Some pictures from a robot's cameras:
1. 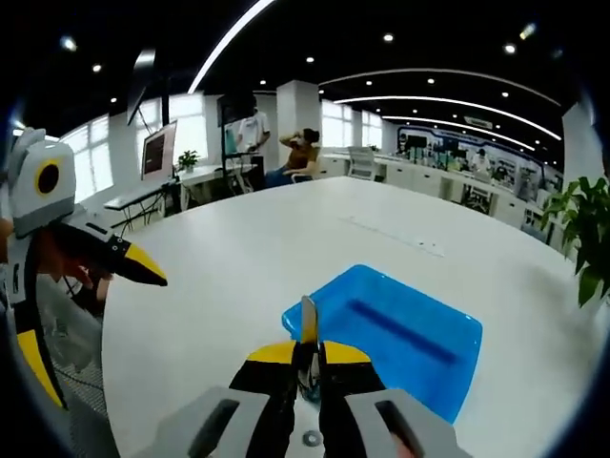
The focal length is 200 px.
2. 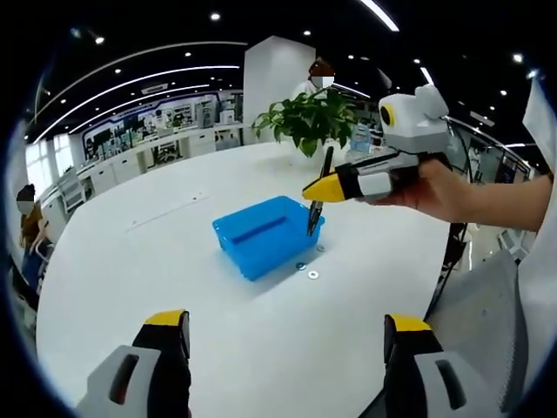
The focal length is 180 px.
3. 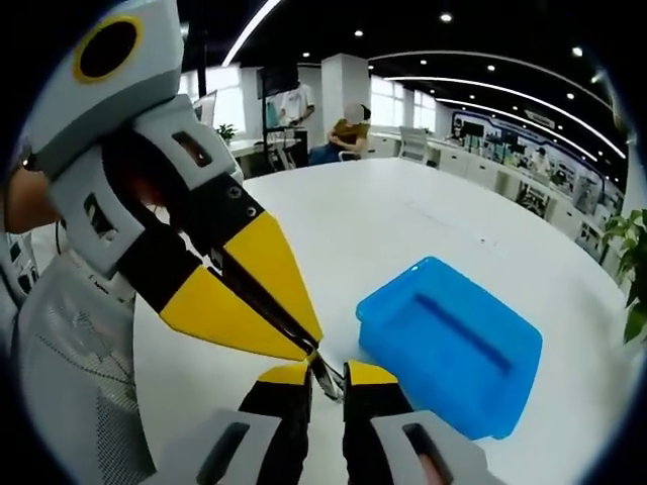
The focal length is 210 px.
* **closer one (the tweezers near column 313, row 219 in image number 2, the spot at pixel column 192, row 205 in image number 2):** the tweezers near column 313, row 219 in image number 2
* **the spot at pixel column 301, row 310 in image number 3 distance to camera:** 66 millimetres
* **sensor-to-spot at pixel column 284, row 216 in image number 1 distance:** 531 millimetres
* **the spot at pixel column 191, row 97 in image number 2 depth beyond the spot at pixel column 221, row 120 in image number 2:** 1070 millimetres
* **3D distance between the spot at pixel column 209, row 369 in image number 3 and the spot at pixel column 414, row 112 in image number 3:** 5662 millimetres
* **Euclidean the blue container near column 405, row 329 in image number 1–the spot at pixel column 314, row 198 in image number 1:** 553 millimetres
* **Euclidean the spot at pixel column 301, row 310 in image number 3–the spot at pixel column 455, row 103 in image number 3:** 6361 millimetres
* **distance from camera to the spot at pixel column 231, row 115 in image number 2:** 2530 millimetres
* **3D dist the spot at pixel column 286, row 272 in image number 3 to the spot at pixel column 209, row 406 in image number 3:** 166 millimetres
